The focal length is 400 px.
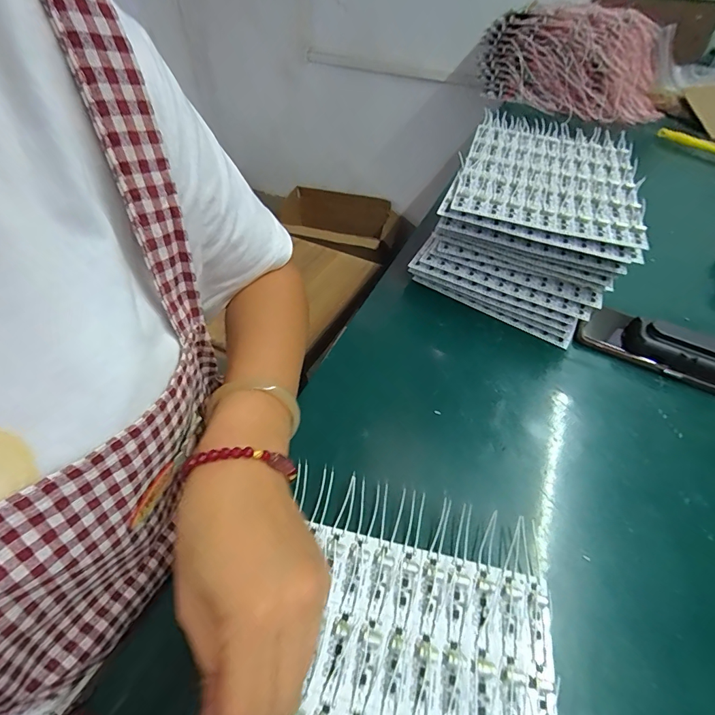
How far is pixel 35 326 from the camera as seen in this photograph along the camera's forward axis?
170 millimetres

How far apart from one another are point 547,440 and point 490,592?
0.484ft

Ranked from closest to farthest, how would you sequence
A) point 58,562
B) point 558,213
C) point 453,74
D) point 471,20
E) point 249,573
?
point 249,573
point 58,562
point 558,213
point 471,20
point 453,74

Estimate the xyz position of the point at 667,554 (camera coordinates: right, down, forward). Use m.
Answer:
(0.244, 0.155, 0.306)

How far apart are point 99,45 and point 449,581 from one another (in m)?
0.360

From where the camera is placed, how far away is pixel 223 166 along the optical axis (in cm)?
27.8

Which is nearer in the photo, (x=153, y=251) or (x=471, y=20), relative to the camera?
(x=153, y=251)

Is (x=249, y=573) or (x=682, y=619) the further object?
(x=682, y=619)

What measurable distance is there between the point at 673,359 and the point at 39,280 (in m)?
0.531

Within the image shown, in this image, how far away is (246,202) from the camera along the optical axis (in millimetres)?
303

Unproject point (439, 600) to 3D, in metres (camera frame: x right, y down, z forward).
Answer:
(0.057, 0.167, 0.271)

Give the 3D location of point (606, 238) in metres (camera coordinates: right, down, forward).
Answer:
(0.252, -0.120, 0.397)

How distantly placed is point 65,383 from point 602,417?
42.2 cm

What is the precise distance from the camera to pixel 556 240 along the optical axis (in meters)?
0.407

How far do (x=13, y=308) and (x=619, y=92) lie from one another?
119.8 centimetres

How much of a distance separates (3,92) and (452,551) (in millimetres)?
351

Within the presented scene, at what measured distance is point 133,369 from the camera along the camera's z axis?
20.6 cm

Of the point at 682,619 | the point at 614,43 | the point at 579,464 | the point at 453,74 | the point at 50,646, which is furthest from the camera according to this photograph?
the point at 453,74

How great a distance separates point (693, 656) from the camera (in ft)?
0.859

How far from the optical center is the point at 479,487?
0.333 m

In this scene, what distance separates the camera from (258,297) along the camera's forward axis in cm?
32.5

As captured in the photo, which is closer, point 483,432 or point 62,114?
point 62,114

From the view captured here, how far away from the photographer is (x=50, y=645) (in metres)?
0.223
